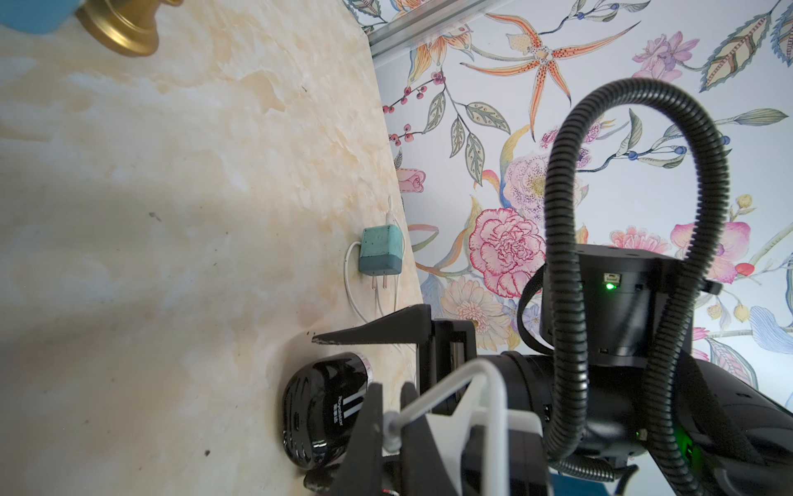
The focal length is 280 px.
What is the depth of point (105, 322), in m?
0.105
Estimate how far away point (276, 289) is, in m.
0.186
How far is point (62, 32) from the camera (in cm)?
11.1
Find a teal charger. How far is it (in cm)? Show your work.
Location: (381, 240)
Edges: (360, 248), (402, 251)
Span in pixels = sqrt((402 - 360)**2 + (251 - 248)**2) = 42 px
Actual span ~ 4.5 cm
Distance from the camera = focal length * actual span / span in pixels = 280 * 4.5 / 42 = 30.0 cm
